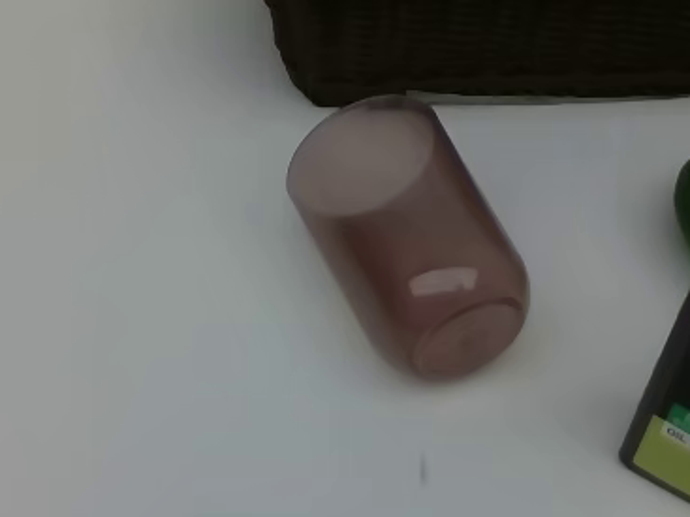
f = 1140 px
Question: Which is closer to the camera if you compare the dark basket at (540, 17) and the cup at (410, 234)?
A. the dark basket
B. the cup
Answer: B. the cup

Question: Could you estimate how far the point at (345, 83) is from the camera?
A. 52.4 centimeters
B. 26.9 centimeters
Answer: A. 52.4 centimeters

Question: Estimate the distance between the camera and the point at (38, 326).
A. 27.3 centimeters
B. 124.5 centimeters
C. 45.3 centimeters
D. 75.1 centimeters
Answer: C. 45.3 centimeters

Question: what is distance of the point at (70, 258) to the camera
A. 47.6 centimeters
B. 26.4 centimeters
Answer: A. 47.6 centimeters

